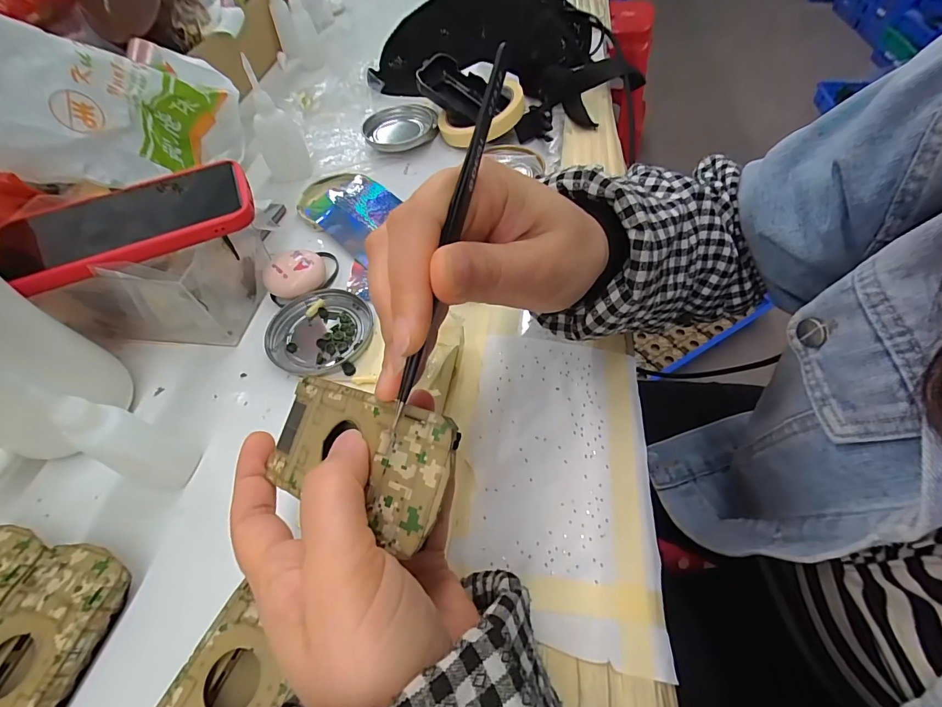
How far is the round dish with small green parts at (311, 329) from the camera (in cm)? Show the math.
Edge pixels: (265, 332), (374, 332)
Actual size across the view: about 8.3 cm
Size in the image = 374 - 265 = 109 px
Focal length: about 420 px
Depth = focal length * actual size / size in the image = 420 * 8.3 / 109 = 32.0 cm
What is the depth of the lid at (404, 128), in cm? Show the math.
Edge pixels: (362, 134), (437, 117)
Actual size across the view: about 8.9 cm
Size in the image = sqrt((437 - 362)^2 + (134 - 117)^2) = 77 px
Depth = focal length * actual size / size in the image = 420 * 8.9 / 77 = 48.5 cm
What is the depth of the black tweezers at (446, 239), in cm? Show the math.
Edge pixels: (503, 42), (392, 446)
Actual size across the view: about 14.6 cm
Size in the image = sqrt((503 - 392)^2 + (446 - 42)^2) = 419 px
Depth = focal length * actual size / size in the image = 420 * 14.6 / 419 = 14.6 cm
